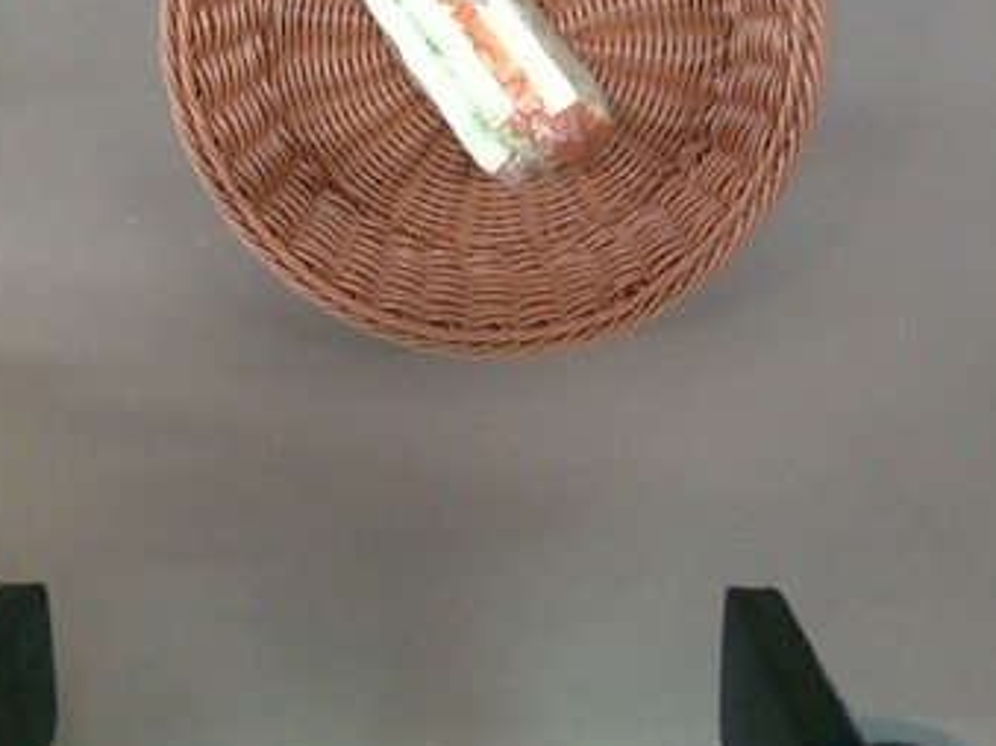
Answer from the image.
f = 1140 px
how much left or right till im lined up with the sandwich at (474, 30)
0.4 inches right

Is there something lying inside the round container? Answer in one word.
Yes

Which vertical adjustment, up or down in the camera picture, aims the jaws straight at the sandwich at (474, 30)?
up

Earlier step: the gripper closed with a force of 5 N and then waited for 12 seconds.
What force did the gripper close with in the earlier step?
The gripper closed with a force of 5 N.

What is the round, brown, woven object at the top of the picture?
A wicker basket

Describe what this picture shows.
A clear-wrapped sandwich lies in a round brown wicker basket on a plain grey surface, with two dark gripper fingers at the bottom edge.

